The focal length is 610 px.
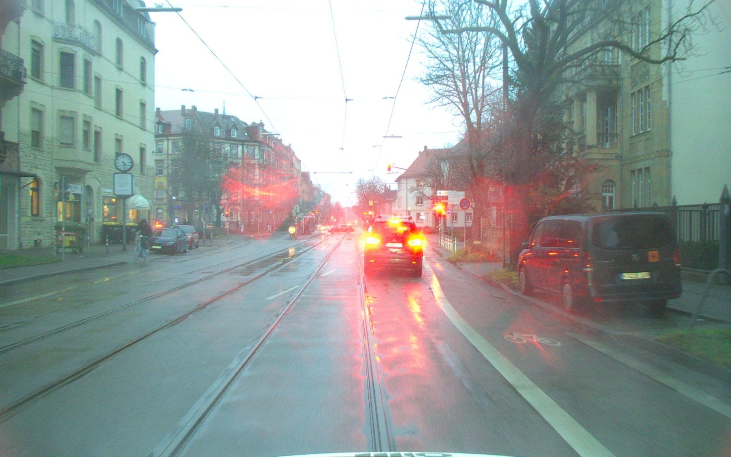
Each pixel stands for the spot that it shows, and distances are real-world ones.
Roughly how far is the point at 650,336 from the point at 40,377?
305 inches

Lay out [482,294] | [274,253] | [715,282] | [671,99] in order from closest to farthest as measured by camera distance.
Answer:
[715,282], [482,294], [671,99], [274,253]

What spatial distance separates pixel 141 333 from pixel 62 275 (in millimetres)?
13514

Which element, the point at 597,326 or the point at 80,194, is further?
the point at 80,194

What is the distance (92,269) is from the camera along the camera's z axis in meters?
22.8

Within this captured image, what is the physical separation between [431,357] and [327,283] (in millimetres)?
9389

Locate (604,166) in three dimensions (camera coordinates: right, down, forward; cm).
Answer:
(1315, -314, 3470)

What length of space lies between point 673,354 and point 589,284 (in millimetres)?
3278

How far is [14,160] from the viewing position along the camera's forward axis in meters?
30.4

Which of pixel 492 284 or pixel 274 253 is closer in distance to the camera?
pixel 492 284

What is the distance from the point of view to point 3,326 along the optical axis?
9.48m

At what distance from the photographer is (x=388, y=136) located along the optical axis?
52.3 meters

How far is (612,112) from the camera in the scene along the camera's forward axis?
3633 cm

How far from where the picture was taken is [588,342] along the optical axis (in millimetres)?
8930

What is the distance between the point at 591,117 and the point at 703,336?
29060 mm

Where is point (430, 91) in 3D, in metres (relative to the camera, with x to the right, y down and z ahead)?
(2.82, -6.07, 29.42)

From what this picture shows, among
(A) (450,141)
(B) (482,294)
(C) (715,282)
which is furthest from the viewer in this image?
(A) (450,141)

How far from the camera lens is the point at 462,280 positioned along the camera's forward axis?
18.9 metres

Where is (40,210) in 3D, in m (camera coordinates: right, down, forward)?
(-18.00, -0.74, 33.43)

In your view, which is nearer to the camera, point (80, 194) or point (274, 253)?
point (80, 194)

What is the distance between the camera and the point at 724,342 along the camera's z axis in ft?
24.4

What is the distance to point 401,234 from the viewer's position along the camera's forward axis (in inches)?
741

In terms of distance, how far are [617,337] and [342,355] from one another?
461 cm
